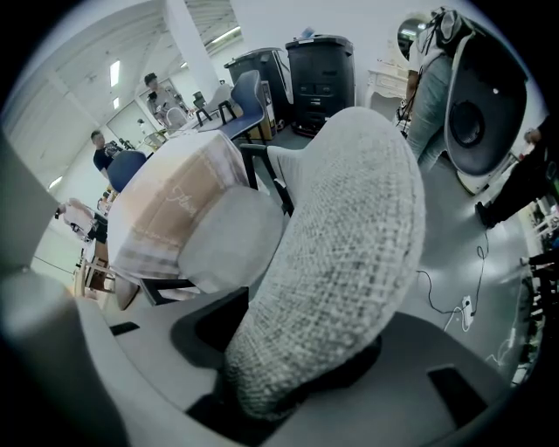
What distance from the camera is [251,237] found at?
0.397 metres

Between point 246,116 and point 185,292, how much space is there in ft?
4.771

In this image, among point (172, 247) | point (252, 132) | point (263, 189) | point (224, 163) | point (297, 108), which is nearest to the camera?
point (172, 247)

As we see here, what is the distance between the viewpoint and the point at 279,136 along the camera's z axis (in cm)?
144.7

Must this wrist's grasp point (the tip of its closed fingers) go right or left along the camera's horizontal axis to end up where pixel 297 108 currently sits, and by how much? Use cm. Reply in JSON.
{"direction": "right", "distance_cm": 23.2}

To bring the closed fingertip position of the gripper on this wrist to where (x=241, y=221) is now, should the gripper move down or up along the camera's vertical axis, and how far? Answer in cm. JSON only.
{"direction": "up", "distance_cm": 7.3}

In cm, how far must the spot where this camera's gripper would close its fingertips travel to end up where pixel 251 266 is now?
26.3

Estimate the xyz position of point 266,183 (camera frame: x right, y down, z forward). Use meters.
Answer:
(-0.085, -0.387, 1.134)

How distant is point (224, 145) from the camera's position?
0.449m

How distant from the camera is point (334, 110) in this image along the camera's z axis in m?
0.940

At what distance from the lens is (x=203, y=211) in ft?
1.643

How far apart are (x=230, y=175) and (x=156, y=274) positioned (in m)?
0.505

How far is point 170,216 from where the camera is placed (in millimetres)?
385

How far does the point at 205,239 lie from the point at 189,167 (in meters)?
0.254

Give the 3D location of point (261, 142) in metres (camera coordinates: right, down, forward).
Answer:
(-0.176, -1.008, 1.408)

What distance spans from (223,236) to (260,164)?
1.092 meters

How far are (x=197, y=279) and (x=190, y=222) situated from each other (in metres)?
0.228

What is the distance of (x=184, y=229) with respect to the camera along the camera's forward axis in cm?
45.3

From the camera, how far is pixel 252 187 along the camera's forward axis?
537 mm

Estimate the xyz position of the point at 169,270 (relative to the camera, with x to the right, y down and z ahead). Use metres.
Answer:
(-0.430, 0.173, 0.435)

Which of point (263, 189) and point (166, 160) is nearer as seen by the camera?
point (166, 160)

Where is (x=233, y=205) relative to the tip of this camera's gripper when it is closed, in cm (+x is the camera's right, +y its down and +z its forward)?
(-15.4, -13.5, 37.5)

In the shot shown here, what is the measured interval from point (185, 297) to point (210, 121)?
176.2cm

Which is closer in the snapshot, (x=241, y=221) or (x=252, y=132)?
(x=241, y=221)

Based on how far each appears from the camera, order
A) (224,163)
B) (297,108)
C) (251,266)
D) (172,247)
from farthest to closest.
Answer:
(297,108)
(224,163)
(172,247)
(251,266)

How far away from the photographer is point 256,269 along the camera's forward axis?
0.351 meters

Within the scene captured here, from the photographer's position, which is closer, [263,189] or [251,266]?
[251,266]
